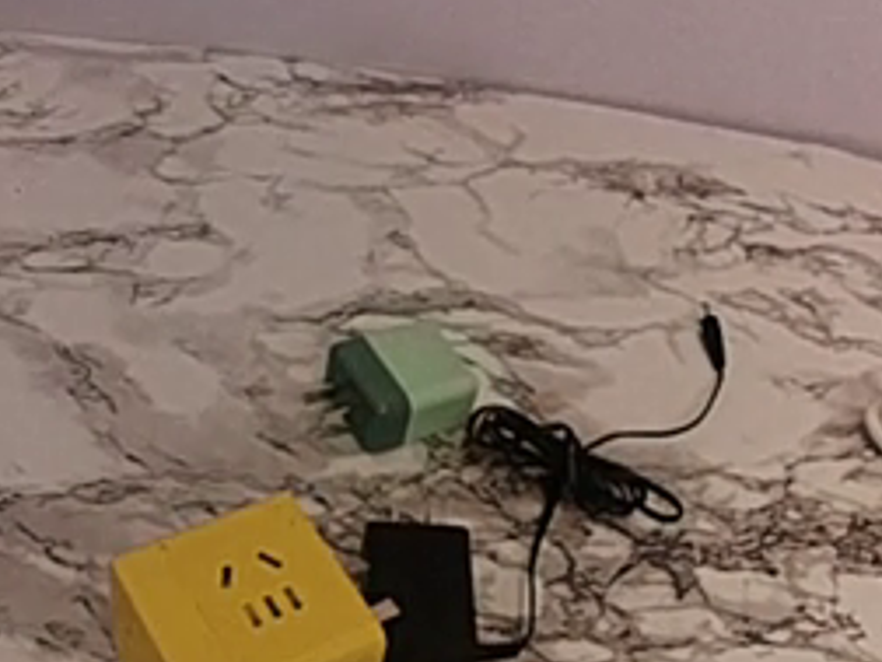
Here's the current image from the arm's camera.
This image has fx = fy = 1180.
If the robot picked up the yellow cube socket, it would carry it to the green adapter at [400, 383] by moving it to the right in the frame.
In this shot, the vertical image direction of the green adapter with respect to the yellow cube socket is up.
